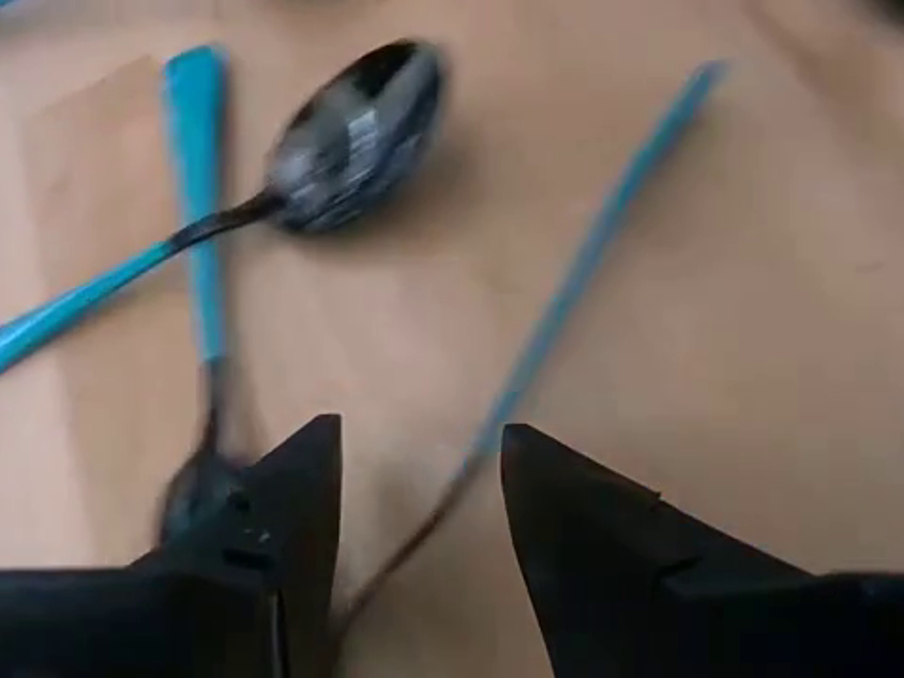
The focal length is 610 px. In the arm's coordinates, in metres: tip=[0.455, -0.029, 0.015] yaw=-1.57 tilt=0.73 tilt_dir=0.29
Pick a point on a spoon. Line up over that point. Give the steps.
Spoon: pixel (345, 157)
Going straight down, the gripper lands at: (452, 465)
Offset right in the image ≈ -0.015 m
Offset up in the image ≈ 0.059 m
Image right, in the arm's axes = (cos(yaw), sin(yaw)) = (cos(-1.57), sin(-1.57)) = (0.001, -1.000)
Image up, in the arm's axes = (-sin(yaw), cos(yaw)) = (1.000, 0.001)
Move = offset right × image right + offset up × image up = -0.015 × (0.001, -1.000) + 0.059 × (1.000, 0.001) = (0.059, 0.015) m
Target = tip + move = (0.455, -0.029) + (0.059, 0.015) = (0.514, -0.014) m
Length of the move = √(0.059² + 0.015²) = 0.061 m
Lined up before the move (within 0.02 m)? 0.061 ≥ 0.02, so no
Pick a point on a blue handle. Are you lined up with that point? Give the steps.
Blue handle: pixel (194, 74)
Going straight down, the gripper lands at: (452, 465)
Offset right in the image ≈ -0.065 m
Offset up in the image ≈ 0.108 m
Image right, in the arm's axes = (cos(yaw), sin(yaw)) = (cos(-1.57), sin(-1.57)) = (0.001, -1.000)
Image up, in the arm's axes = (-sin(yaw), cos(yaw)) = (1.000, 0.001)
Move = offset right × image right + offset up × image up = -0.065 × (0.001, -1.000) + 0.108 × (1.000, 0.001) = (0.108, 0.065) m
Target = tip + move = (0.455, -0.029) + (0.108, 0.065) = (0.563, 0.036) m
Length of the move = √(0.108² + 0.065²) = 0.126 m
Lined up (within 0.02 m)? 0.126 ≥ 0.02, so no
